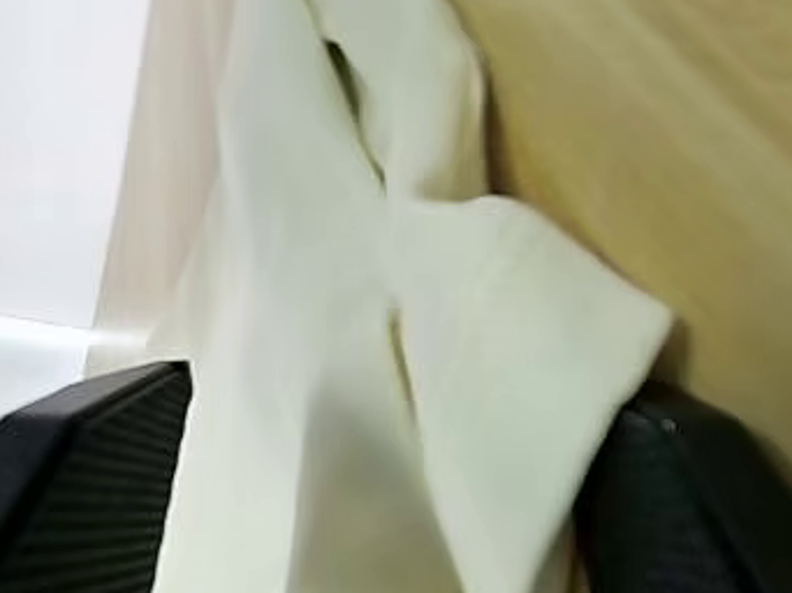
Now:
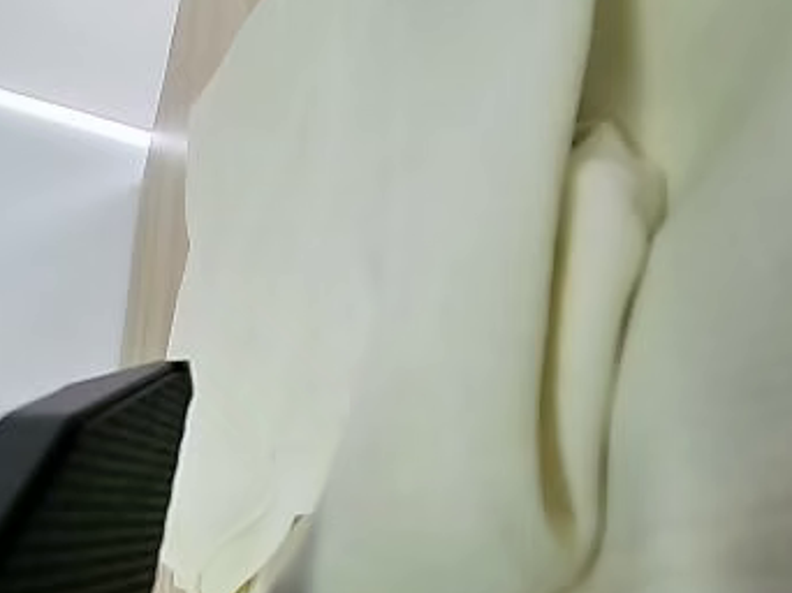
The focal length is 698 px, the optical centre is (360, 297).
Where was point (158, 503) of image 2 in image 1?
on the gripper
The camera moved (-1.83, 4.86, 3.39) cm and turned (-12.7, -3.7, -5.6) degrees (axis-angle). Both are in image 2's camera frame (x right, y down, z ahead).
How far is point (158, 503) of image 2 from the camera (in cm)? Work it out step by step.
Match in image 1: it moves with the camera, so can't triangulate
Depth by eye ≈ 8.8 cm
